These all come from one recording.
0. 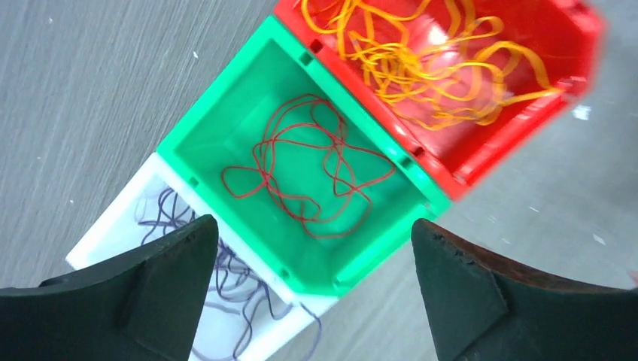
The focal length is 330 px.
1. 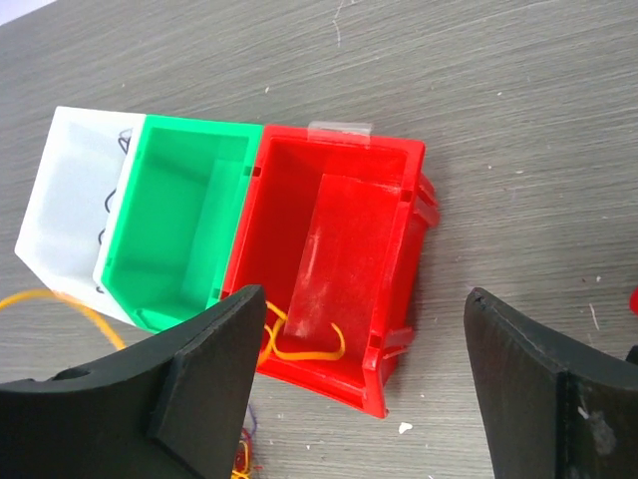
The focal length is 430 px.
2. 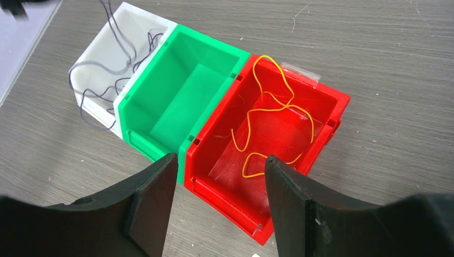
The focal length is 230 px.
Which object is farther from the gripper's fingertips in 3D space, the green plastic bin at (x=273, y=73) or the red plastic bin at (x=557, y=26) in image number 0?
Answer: the red plastic bin
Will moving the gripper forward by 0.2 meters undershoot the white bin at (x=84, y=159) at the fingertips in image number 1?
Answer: yes
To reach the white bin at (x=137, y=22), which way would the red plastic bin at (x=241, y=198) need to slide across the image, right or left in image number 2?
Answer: left
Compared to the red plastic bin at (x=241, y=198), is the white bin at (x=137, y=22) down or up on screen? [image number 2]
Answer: up
